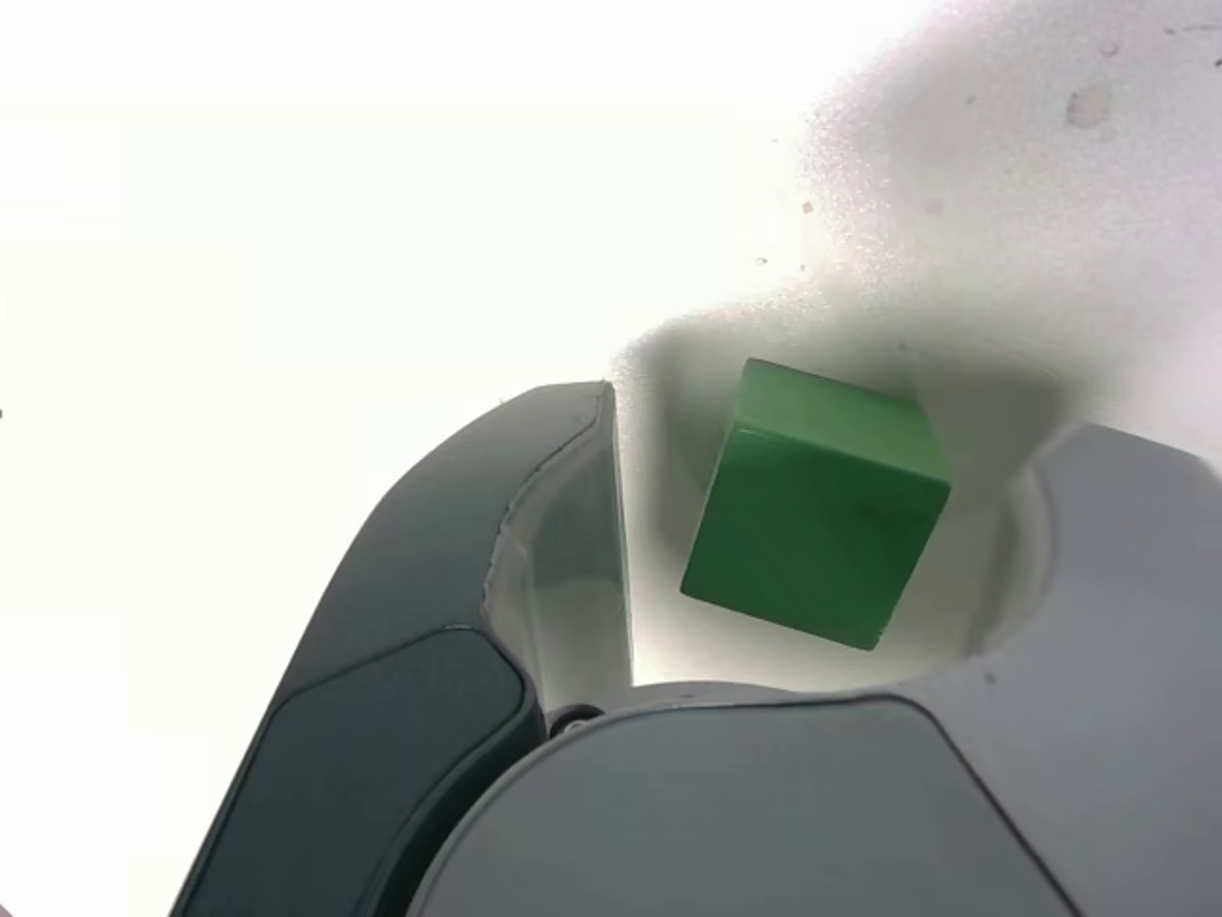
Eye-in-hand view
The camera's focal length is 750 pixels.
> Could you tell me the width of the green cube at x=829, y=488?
4cm wide.
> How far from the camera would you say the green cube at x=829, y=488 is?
Roughly 13cm from the viewpoint.
